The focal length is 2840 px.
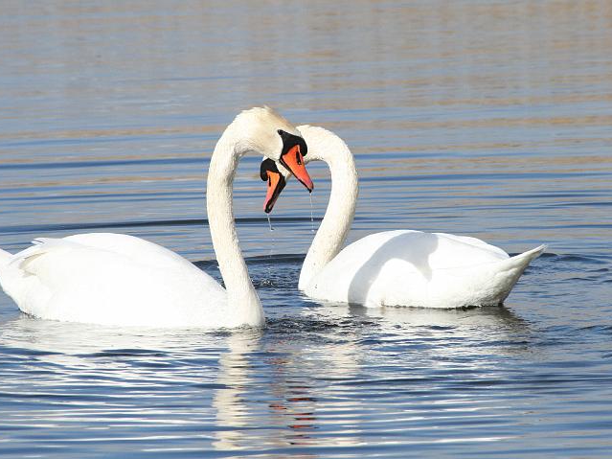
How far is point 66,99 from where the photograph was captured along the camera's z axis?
41.7 metres

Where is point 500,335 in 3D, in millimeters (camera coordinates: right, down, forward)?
(1214, 664, 17745)

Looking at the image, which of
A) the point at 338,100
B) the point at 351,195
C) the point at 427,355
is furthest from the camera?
the point at 338,100

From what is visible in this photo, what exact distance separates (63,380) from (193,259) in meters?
7.70

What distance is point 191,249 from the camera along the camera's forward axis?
957 inches

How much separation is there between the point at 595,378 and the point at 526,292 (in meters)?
5.46

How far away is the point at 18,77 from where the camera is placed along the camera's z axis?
45.8 m

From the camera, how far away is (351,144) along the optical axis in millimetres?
33217

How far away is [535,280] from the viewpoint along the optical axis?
69.9 feet

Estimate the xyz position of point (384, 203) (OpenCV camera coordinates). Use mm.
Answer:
(755, -249, 27325)

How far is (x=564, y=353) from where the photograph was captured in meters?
16.4

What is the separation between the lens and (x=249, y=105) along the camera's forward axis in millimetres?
37847

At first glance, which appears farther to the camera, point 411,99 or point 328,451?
point 411,99

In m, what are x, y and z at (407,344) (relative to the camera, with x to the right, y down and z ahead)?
(0.62, 0.70, 17.28)

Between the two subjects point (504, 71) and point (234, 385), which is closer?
point (234, 385)

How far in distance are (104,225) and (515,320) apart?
7.98m

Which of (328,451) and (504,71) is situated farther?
(504,71)

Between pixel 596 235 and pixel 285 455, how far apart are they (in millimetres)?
10827

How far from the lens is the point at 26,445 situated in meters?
13.7

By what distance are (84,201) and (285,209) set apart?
207cm

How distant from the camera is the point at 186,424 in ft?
46.4

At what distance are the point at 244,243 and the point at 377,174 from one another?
4.99 meters

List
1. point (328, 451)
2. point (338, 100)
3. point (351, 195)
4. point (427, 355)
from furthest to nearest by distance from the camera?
point (338, 100)
point (351, 195)
point (427, 355)
point (328, 451)
